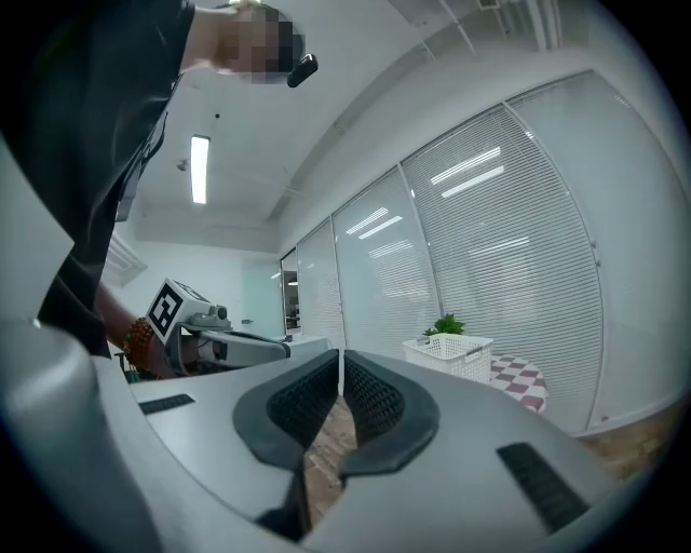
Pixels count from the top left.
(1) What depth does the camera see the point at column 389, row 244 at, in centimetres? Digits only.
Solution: 146.1
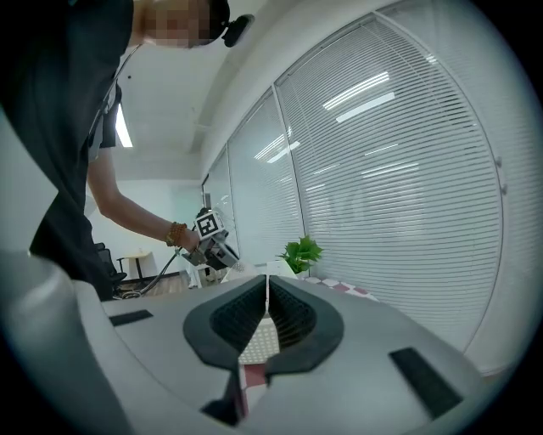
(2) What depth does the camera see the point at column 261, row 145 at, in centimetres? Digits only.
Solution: 114.7
